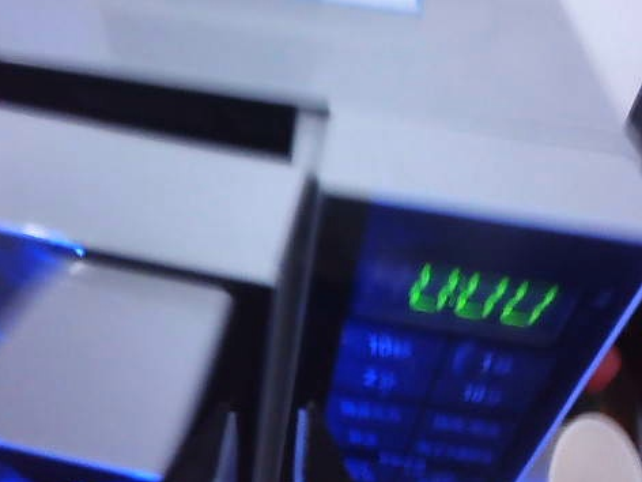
[request] Would the green display get closer to the centre if the camera's view shifted right?
[reply] yes
[request] If you read the photo like a line of English text, does the green display come after or before the middle?
[reply] after
